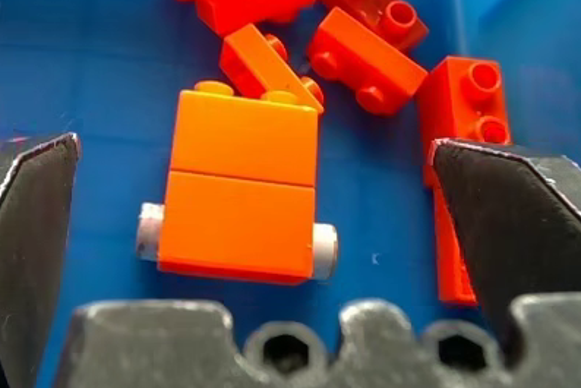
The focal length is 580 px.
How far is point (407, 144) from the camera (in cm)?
16.5
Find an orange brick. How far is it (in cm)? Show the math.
Location: (229, 135)
Opposite edges: (176, 124), (317, 141)
Span in pixels = sqrt((317 - 176)^2 + (141 - 124)^2) = 142 px
Real span ≈ 3.3 cm
Depth = focal length * real span / span in pixels = 580 * 3.3 / 142 = 13.5 cm
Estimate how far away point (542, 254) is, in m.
0.072
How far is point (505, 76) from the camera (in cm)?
15.7
